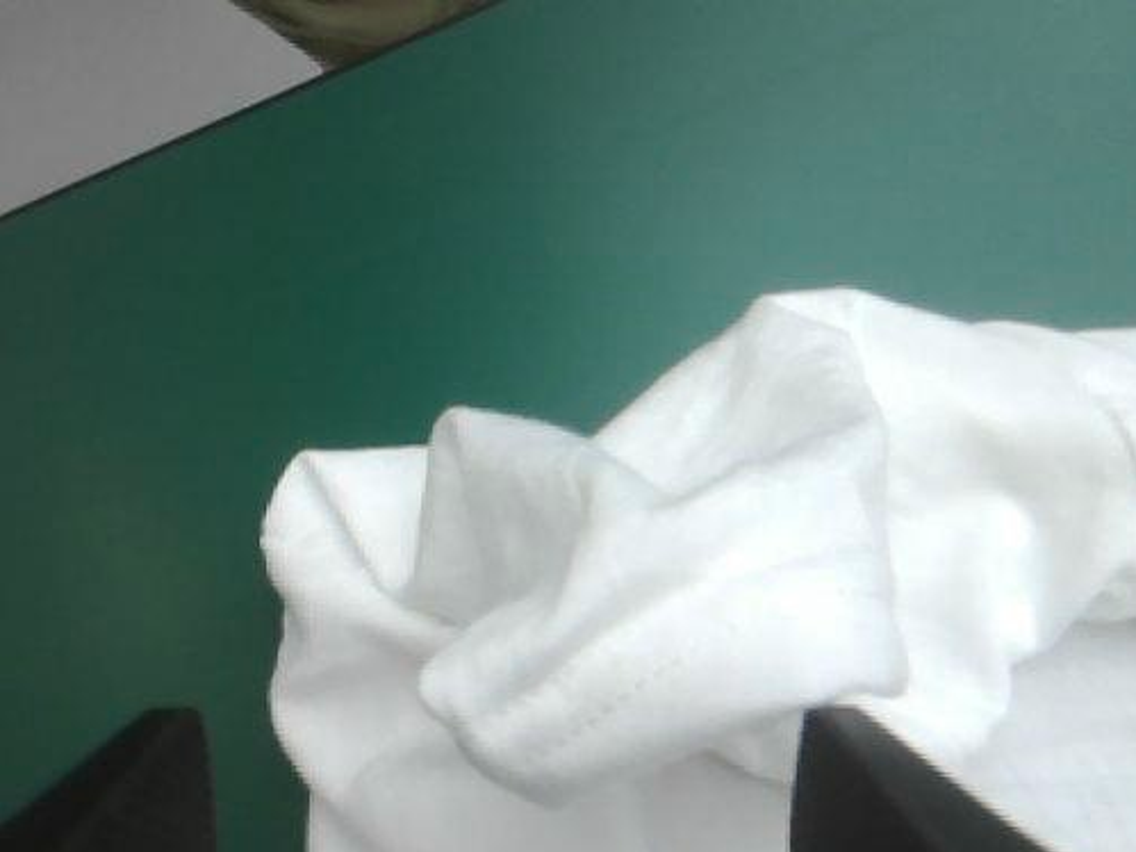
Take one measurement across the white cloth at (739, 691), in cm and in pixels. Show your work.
Physical span ≈ 15.4 cm
Opposite edges: (272, 691), (1080, 691)
Apparent span = 1080 - 272 = 808 px
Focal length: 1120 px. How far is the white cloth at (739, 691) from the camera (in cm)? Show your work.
Distance from the camera = focal length · physical span / apparent span = 1120 · 15.4 / 808 = 21.3 cm
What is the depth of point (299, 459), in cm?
24.4
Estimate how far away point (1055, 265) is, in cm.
21.9
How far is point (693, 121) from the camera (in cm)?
24.8
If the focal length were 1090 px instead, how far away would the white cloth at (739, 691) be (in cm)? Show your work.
Distance from the camera = focal length · physical span / apparent span = 1090 · 15.4 / 808 = 20.8 cm
